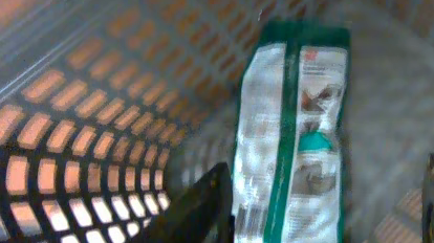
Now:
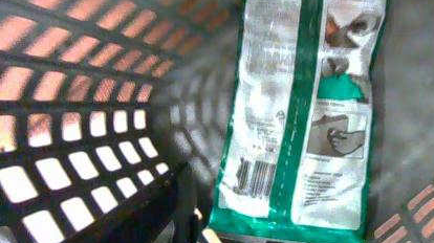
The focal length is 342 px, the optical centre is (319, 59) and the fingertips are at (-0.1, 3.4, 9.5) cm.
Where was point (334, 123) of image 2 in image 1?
[311, 169]
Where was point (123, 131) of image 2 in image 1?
[146, 189]
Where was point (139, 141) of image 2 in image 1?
[158, 198]
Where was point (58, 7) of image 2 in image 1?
[119, 89]
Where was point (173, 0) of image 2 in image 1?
[191, 85]
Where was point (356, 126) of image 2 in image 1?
[329, 170]
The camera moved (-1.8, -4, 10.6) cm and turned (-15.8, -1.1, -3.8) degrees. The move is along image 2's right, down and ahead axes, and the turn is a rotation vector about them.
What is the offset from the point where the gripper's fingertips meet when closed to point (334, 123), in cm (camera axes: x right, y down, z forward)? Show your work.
Match in image 1: (311, 169)
Lens distortion: small
With the camera's turn undone = (311, 169) rotated by (15.8, 1.1, 3.8) degrees = (314, 71)
Parallax in y = 71 - 123 = -52 px
Pixels from centre = 71 - 59 = 12 px
Depth = (focal length · move down - pixels from centre · move ahead) / parallax = (342 · (-4) - 12 · 10.6) / (-52) = (-1368 - 127.2) / (-52) = -1495.2 / (-52) = 28.8 cm
Right of the camera = (x - centre x) · depth / focal length = (334 - 319) · 28.8 / 342 = 1.3 cm
Down from the camera = (y - centre y) · depth / focal length = (123 - 59) · 28.8 / 342 = 5.4 cm
Offset = (right, down, depth) - fingertips = (1.3, 5.4, 28.8) - (-0.1, 3.4, 9.5) = (1.4, 2.0, 19.3) cm
Is that point where the fingertips would close? no
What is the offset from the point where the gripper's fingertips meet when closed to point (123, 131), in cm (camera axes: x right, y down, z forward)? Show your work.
Match in image 1: (146, 189)
Lens distortion: small
With the camera's turn undone = (146, 189) rotated by (15.8, 1.1, 3.8) degrees = (159, 78)
Parallax in y = 78 - 131 = -53 px
Pixels from centre = 78 - 59 = 19 px
Depth = (focal length · move down - pixels from centre · move ahead) / parallax = (342 · (-4) - 19 · 10.6) / (-53) = (-1368 - 201.4) / (-53) = -1569.4 / (-53) = 29.6 cm
Right of the camera ≈ -17.2 cm
Down from the camera ≈ 6.3 cm
Offset = (right, down, depth) - fingertips = (-17.2, 6.3, 29.6) - (-0.1, 3.4, 9.5) = (-17.1, 2.9, 20.1) cm
Is that point where the fingertips would close? no
